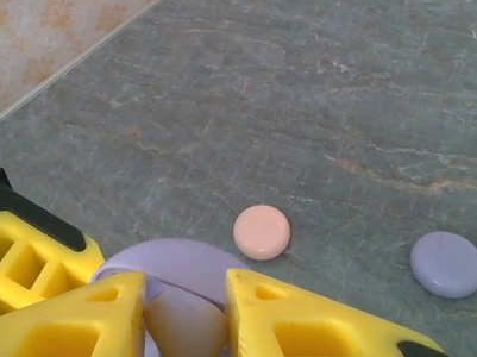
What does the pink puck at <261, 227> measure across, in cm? Approximately 4.8 centimetres
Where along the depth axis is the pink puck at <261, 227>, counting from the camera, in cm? Approximately 40.4 centimetres
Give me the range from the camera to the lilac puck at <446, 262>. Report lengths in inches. Approximately 13.5 inches
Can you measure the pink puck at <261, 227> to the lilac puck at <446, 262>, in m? Approximately 0.143 metres
